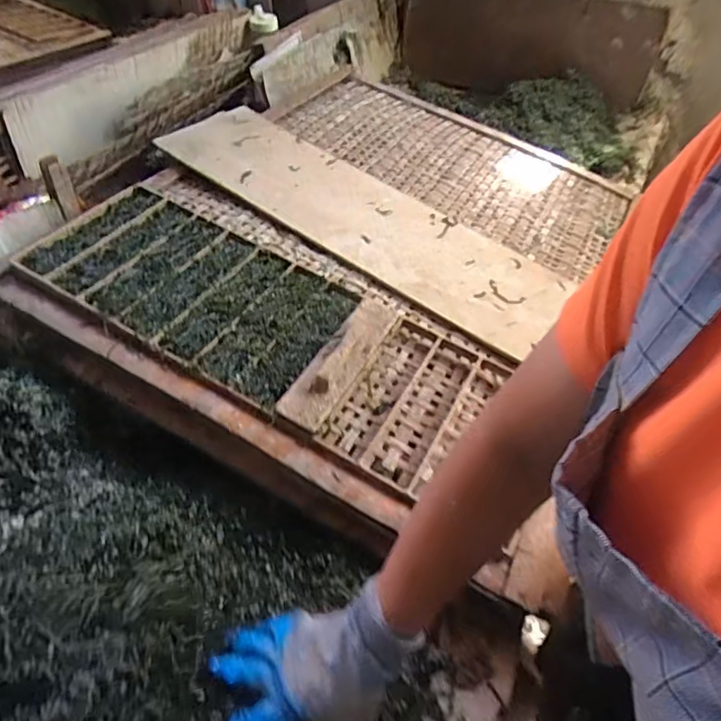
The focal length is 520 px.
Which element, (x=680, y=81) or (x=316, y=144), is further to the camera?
(x=680, y=81)

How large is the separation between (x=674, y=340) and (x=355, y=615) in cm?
34.5

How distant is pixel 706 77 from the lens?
141.2 cm

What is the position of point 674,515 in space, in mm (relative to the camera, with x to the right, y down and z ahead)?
(135, 67, 226)

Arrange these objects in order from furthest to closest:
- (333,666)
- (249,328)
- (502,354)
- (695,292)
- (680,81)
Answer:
(680,81), (502,354), (249,328), (333,666), (695,292)

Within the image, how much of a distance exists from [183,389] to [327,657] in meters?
0.325

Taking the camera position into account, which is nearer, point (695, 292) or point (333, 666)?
point (695, 292)

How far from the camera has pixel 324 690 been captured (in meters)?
0.429

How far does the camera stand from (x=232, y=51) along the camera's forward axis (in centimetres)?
117.3

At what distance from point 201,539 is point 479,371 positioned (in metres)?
0.399

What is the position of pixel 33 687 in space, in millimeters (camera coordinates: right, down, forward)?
(-250, 249, 409)

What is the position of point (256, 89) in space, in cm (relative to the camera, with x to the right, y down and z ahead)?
(-23.2, -60.5, 114.3)

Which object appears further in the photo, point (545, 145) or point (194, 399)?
point (545, 145)

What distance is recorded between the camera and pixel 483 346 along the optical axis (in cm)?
74.9

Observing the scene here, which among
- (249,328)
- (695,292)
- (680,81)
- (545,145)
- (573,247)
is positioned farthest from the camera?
(680,81)

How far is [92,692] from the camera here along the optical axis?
38.3 cm

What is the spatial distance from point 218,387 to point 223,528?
0.514ft

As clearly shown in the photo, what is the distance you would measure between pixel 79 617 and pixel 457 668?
361 millimetres

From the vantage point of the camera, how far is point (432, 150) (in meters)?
1.107

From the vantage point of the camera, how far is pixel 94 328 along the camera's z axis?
650 mm

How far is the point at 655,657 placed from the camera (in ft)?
0.691

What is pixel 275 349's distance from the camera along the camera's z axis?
25.99 inches

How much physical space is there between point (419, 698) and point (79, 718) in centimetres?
30.1
